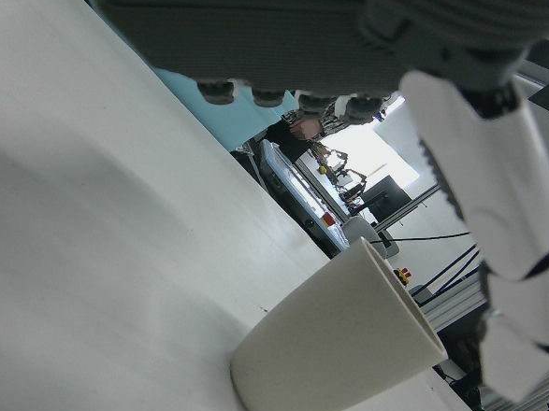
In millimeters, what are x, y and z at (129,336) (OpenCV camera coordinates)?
(-67, 60, 199)

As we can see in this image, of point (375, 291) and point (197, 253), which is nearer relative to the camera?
point (375, 291)

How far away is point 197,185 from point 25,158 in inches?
7.99

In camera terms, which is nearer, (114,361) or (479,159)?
(479,159)

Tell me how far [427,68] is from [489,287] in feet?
0.147

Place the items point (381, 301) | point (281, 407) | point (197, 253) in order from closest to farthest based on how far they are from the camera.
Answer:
1. point (381, 301)
2. point (281, 407)
3. point (197, 253)

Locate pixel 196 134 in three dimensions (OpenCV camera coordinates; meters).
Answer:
(-0.095, -0.087, 0.529)

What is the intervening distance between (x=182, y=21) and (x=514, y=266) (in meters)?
0.076

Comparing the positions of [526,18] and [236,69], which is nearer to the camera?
[526,18]

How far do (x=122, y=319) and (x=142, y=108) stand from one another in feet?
0.874

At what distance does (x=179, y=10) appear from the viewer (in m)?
0.078

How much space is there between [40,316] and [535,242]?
16.4 cm

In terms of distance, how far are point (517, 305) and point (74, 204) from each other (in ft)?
0.686

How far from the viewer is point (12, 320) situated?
152mm

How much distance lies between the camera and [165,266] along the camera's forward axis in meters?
0.266

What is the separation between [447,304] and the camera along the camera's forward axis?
2.941 ft

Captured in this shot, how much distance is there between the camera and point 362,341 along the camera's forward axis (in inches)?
8.29

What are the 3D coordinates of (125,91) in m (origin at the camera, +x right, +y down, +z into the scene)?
(-0.140, -0.108, 0.405)

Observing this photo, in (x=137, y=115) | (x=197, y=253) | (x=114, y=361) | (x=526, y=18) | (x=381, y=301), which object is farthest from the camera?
(x=137, y=115)

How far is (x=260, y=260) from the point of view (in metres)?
0.435

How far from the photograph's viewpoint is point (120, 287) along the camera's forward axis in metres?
0.215

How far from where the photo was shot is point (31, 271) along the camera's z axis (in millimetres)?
173

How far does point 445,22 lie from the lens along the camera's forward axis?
64 mm
